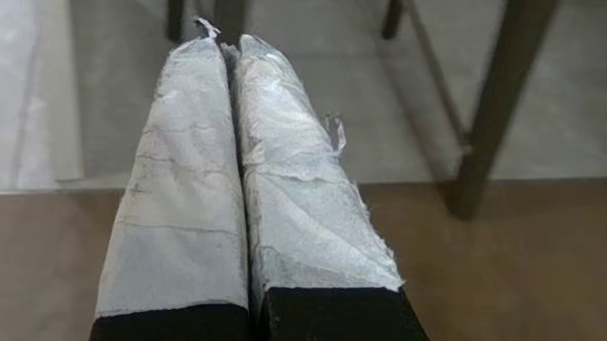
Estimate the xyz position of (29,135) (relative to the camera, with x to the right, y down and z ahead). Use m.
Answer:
(-0.418, -0.051, 1.055)

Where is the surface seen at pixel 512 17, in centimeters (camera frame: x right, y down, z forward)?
(22.7, -17.2, 84.9)

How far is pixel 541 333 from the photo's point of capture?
38.20 inches

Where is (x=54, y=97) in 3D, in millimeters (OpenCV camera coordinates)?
(-320, -92, 888)

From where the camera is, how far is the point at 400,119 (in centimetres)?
120.6

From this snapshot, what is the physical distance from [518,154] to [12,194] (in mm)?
760

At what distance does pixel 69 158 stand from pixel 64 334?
0.25 meters

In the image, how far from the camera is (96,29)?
1256 millimetres

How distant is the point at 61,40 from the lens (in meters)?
0.82

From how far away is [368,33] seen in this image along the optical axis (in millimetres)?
1359

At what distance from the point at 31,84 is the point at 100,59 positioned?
0.425ft

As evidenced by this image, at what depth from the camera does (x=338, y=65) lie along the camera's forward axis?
1281 mm

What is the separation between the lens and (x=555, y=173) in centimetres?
117.2

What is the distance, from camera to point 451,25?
55.53 inches

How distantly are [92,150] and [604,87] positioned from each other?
869mm

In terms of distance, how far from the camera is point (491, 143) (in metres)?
0.98
